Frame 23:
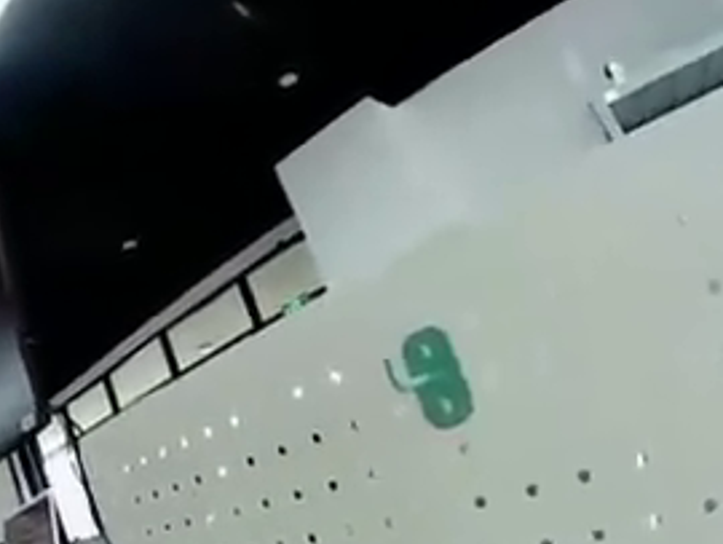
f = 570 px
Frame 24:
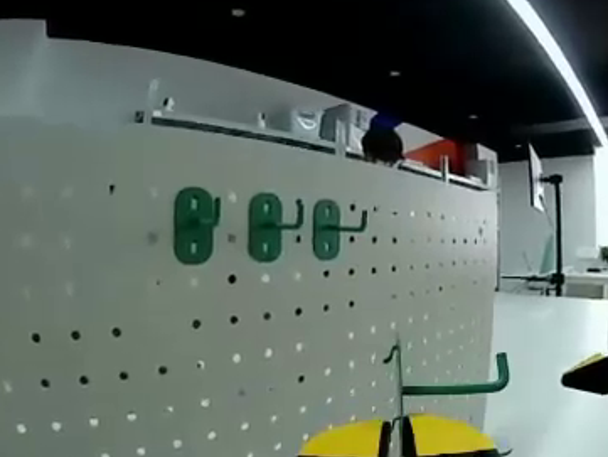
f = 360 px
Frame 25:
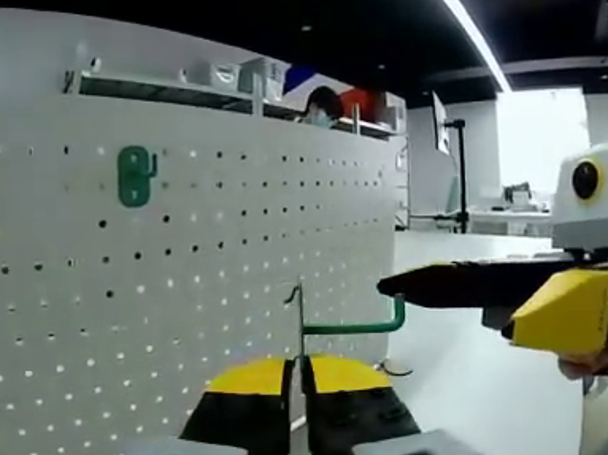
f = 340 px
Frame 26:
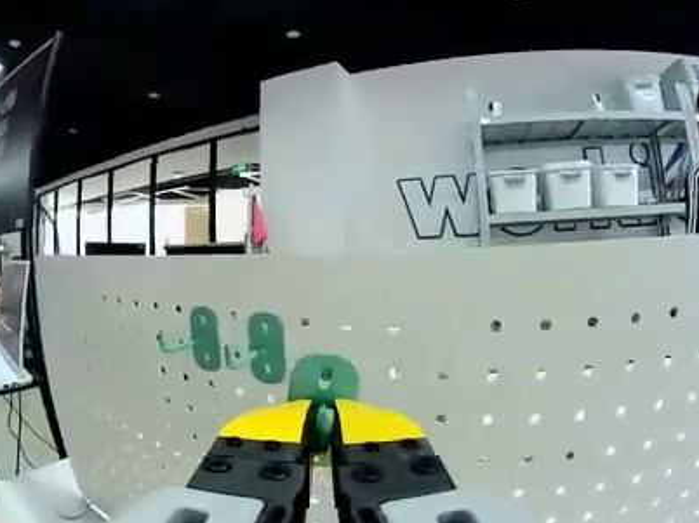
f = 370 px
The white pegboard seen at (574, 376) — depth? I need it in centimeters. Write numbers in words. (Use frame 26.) Sixteen centimetres.
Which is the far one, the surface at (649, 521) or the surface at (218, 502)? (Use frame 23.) The surface at (218, 502).
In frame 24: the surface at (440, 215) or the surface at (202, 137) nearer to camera The surface at (202, 137).
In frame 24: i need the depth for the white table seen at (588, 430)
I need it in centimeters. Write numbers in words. Thirty-six centimetres.
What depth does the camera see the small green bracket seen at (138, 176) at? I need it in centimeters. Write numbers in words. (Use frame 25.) Twenty-two centimetres.
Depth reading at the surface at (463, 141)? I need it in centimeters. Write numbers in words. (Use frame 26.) Two hundred forty-eight centimetres.
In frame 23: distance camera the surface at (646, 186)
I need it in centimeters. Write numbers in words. Twenty-one centimetres.
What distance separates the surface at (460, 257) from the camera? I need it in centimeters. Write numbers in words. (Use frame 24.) Thirty-eight centimetres.
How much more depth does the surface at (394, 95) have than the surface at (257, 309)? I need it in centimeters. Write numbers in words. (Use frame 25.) Four hundred forty-nine centimetres.
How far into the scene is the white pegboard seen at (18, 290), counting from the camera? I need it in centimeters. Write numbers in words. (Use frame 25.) Sixteen centimetres.
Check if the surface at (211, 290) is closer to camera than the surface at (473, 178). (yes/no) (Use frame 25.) Yes.
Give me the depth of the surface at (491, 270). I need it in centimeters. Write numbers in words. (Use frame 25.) Eighteen centimetres.
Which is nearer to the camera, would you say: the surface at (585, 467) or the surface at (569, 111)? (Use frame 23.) The surface at (585, 467).
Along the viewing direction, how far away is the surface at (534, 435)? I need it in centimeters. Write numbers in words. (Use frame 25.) Twenty-nine centimetres.
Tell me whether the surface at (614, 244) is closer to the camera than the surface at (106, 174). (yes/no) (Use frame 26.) Yes.
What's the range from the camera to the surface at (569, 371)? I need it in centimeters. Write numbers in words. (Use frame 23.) Twenty-two centimetres.
